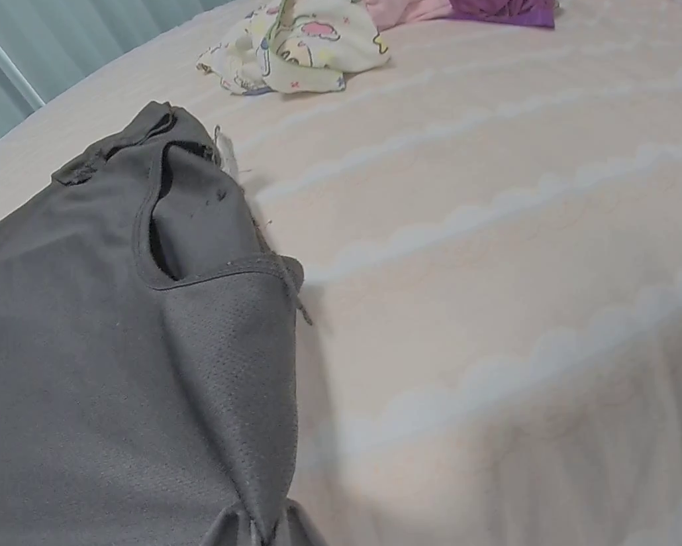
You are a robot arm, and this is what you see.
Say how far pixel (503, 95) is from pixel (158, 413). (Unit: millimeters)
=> 297 mm.
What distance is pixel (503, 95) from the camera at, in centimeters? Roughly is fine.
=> 24 cm.
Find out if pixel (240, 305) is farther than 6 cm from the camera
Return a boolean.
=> True
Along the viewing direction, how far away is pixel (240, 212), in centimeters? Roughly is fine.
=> 17 cm.
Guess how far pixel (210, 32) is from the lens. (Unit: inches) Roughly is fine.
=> 25 in.
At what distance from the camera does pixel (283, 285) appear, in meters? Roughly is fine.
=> 0.13 m.
